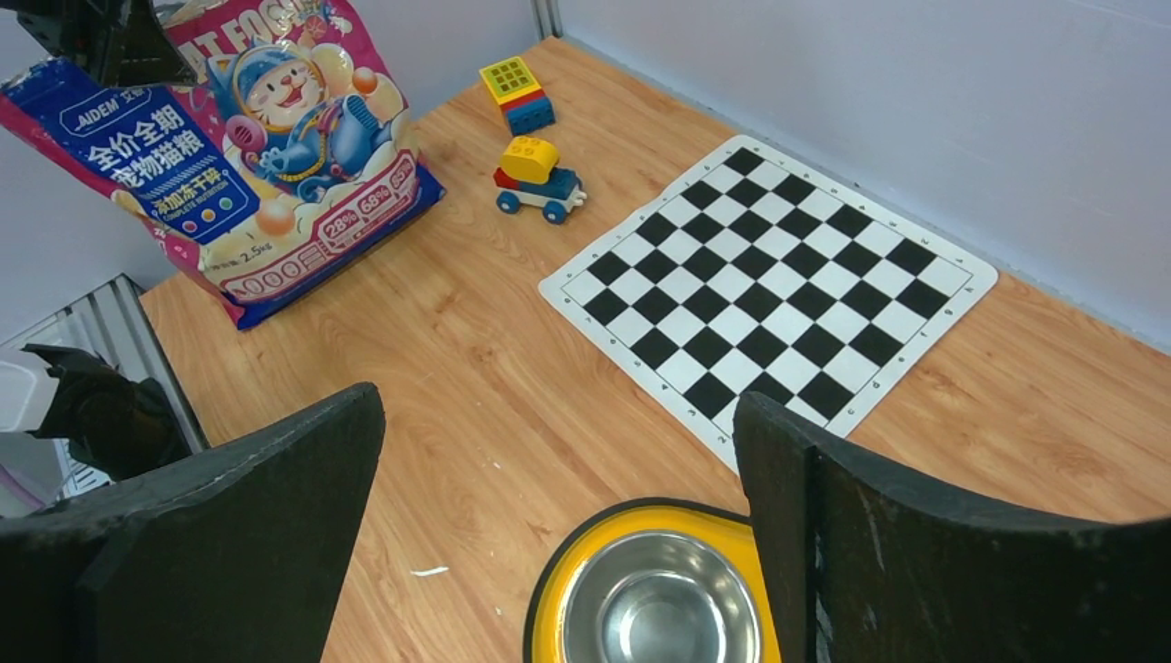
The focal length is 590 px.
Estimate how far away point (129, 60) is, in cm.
45.4
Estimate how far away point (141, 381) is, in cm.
67.1
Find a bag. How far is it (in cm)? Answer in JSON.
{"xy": [261, 166], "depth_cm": 59.1}
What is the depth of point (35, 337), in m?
0.74
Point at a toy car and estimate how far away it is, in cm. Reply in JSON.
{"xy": [539, 185], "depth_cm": 69.5}
